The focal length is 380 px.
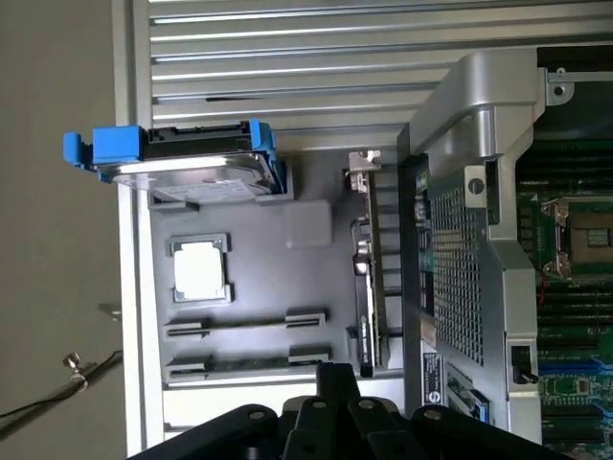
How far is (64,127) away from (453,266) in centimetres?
137.9

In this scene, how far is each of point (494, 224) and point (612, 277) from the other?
22.4 cm

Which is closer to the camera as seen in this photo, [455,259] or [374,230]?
[455,259]

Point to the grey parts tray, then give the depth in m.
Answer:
[316,288], 0.355 m

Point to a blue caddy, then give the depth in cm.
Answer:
[183, 163], 21.6 cm

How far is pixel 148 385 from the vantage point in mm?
362

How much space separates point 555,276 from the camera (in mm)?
344

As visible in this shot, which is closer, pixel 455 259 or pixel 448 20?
pixel 455 259

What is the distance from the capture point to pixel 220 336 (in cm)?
35.5

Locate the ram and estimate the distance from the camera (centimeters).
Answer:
(244, 364), 35.2 centimeters

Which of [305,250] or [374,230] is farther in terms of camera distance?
[305,250]

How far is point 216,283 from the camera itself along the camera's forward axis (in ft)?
1.129

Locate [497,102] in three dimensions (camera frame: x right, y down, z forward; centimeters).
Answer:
(10.3, -7.1, 20.1)

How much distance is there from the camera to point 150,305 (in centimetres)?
36.3

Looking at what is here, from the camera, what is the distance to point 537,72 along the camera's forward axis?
20.0cm

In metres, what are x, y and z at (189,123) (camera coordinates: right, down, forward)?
(-0.116, -0.111, 0.373)

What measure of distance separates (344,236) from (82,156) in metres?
0.223

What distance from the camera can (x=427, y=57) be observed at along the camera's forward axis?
0.373 meters

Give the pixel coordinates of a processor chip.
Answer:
(202, 271)

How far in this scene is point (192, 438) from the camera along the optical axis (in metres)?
0.089

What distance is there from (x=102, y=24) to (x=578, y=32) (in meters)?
1.389
